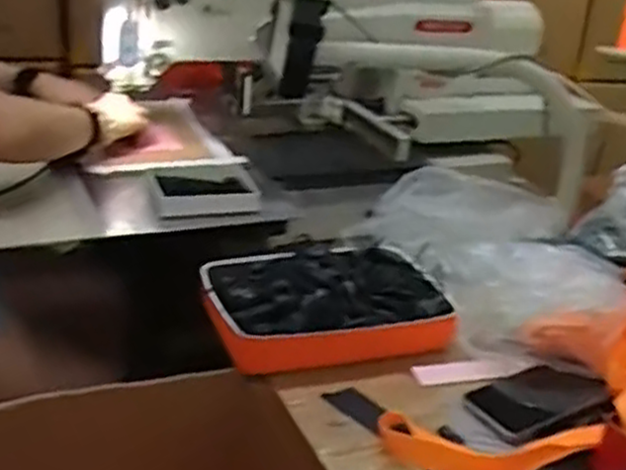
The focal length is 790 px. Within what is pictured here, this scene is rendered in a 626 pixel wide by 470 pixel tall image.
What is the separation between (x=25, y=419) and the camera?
712 mm

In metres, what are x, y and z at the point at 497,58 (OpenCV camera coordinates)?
(0.254, -0.242, 1.069)

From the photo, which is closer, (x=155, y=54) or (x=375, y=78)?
(x=155, y=54)

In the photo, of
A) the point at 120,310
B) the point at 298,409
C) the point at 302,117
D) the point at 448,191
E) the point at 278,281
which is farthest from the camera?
the point at 302,117

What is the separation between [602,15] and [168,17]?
1.681 m

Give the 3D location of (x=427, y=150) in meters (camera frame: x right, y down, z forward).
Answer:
(0.203, -0.149, 1.382)

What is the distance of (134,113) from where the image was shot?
46.62 inches

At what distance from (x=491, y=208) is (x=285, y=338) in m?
0.467

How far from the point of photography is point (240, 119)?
1.400 metres

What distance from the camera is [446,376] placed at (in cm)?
83.7

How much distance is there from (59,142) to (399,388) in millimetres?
548

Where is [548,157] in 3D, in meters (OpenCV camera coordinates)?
(0.448, -0.147, 1.480)

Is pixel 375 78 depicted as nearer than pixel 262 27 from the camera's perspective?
No

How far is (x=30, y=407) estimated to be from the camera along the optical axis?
723 mm

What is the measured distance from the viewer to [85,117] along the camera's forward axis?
1.014 metres

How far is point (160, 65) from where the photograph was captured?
1.220m

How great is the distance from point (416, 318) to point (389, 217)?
285 millimetres

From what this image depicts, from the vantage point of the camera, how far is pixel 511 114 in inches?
55.73

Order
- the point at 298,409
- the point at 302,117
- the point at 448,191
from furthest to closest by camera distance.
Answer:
1. the point at 302,117
2. the point at 448,191
3. the point at 298,409

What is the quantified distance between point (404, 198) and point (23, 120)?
0.524 meters

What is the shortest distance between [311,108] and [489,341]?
27.37 inches

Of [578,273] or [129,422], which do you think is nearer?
[129,422]

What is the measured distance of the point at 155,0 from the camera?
1.206 metres
